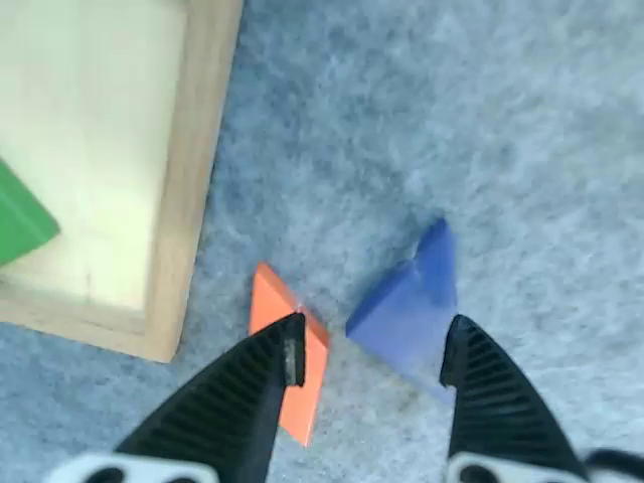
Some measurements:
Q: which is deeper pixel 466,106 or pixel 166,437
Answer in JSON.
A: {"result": "pixel 466,106"}
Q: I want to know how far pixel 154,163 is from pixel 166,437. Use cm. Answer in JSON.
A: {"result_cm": 7.1}
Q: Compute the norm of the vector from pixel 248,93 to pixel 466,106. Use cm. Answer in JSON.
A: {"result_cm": 5.5}
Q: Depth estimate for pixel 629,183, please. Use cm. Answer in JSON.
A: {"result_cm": 12.1}
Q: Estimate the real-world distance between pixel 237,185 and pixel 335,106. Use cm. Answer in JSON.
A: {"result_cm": 3.5}
